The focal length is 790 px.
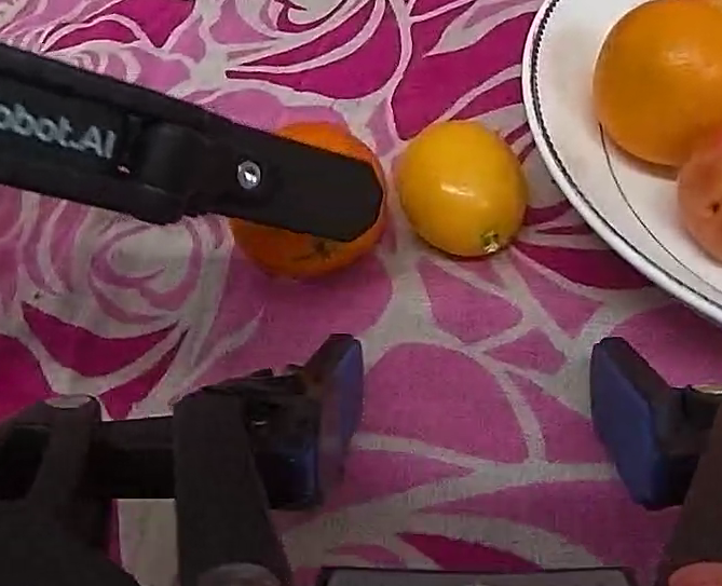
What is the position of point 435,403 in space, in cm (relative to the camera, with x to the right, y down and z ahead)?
(1.6, 2.4, 17.3)

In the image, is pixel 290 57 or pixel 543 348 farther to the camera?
pixel 290 57

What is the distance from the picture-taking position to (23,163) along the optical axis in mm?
109

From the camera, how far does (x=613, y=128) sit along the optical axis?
0.19 m

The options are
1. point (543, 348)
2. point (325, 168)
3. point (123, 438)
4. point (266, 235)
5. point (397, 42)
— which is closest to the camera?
point (123, 438)

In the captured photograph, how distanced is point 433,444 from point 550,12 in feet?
0.41

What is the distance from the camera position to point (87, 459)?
85mm

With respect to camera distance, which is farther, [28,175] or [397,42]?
[397,42]

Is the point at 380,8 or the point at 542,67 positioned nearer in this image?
the point at 542,67

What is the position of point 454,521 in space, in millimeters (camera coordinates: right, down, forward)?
(17, 44, 151)

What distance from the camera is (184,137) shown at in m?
0.12

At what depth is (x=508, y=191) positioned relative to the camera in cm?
18.8

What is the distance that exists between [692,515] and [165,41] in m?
0.30

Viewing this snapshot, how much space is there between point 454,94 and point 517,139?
0.03 metres

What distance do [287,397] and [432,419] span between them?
7.0cm

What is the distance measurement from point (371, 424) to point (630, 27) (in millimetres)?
113

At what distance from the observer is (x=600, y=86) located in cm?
18.9

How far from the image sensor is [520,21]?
257 millimetres

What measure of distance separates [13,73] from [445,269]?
12.1 centimetres

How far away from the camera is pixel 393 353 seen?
0.19 meters

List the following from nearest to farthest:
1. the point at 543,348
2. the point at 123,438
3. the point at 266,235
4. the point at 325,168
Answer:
the point at 123,438
the point at 325,168
the point at 543,348
the point at 266,235

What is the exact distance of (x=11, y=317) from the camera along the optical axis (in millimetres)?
228

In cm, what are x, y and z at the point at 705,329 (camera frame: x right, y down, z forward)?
(7.4, 1.0, 16.4)
